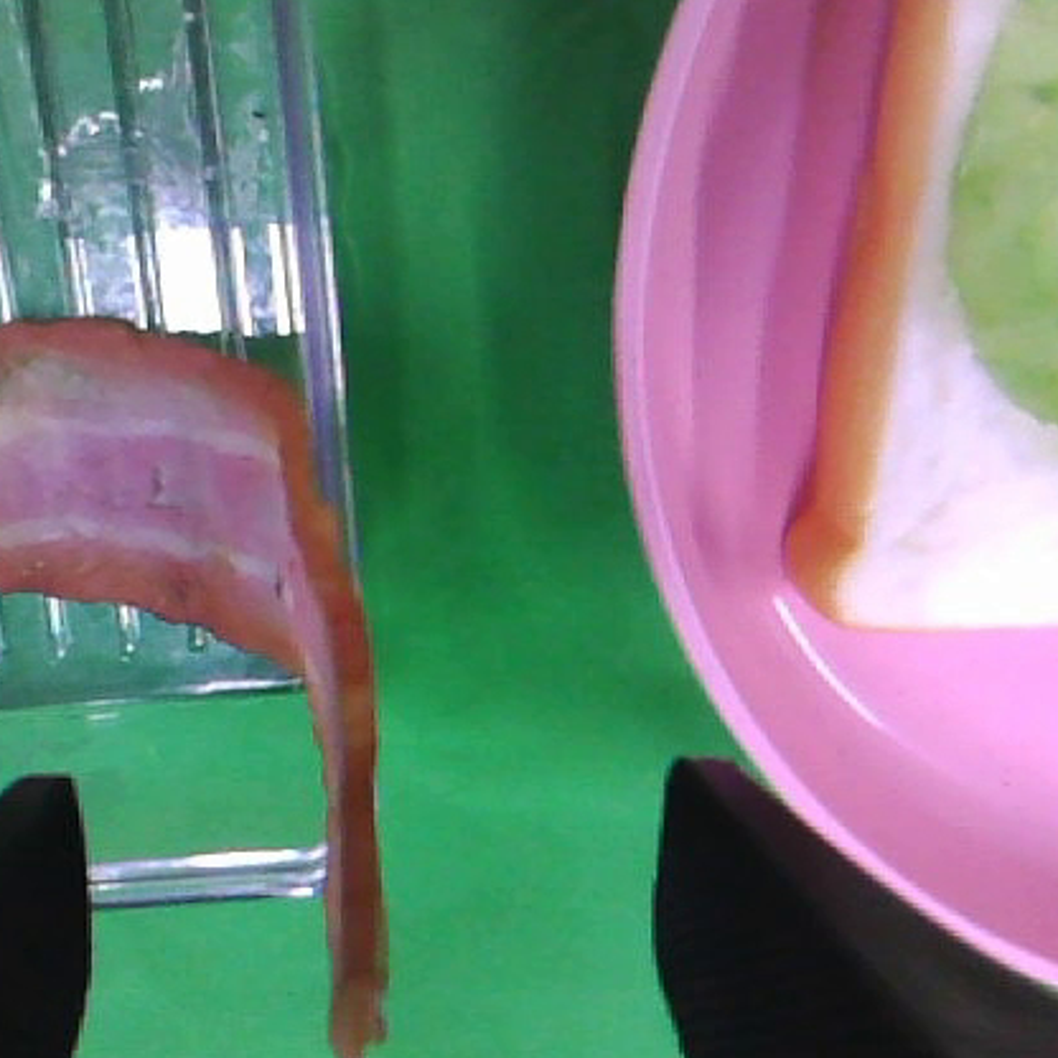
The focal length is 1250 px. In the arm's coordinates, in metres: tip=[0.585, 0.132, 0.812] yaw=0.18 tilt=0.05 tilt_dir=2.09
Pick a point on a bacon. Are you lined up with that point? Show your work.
Bacon: at (118, 466)
Where the gripper would land: (362, 856)
Error right in the image ≈ -0.037 m
Error up in the image ≈ 0.017 m
Image right, in the arm's axes = (cos(yaw), sin(yaw)) = (cos(0.18), sin(0.18)) = (0.984, 0.179)
Image up, in the arm's axes = (-sin(yaw), cos(yaw)) = (-0.179, 0.984)
Move = error right * image right + error up * image up = -0.037 * (0.984, 0.179) + 0.017 * (-0.179, 0.984) = (-0.039, 0.010) m
Target = tip + move = (0.585, 0.132) + (-0.039, 0.010) = (0.546, 0.142) m
Length of the move = sqrt((-0.039)^2 + 0.010^2) = 0.040 m
Lined up (within 0.02 m)? 0.040 >= 0.02, so no
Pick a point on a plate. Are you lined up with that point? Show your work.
Plate: at (998, 771)
Where the gripper would land: (362, 856)
Error right in the image ≈ 0.098 m
Error up in the image ≈ -0.027 m (measured in the arm's xy plane; from this camera angle, the point appears above the landing spot)
Image right, in the arm's axes = (cos(yaw), sin(yaw)) = (cos(0.18), sin(0.18)) = (0.984, 0.179)
Image up, in the arm's axes = (-sin(yaw), cos(yaw)) = (-0.179, 0.984)
Move = error right * image right + error up * image up = 0.098 * (0.984, 0.179) + (-0.027) * (-0.179, 0.984) = (0.101, -0.009) m
Target = tip + move = (0.585, 0.132) + (0.101, -0.009) = (0.686, 0.123) m
Length of the move = sqrt(0.101^2 + (-0.009)^2) = 0.101 m
Lined up (within 0.02 m)? 0.101 >= 0.02, so no
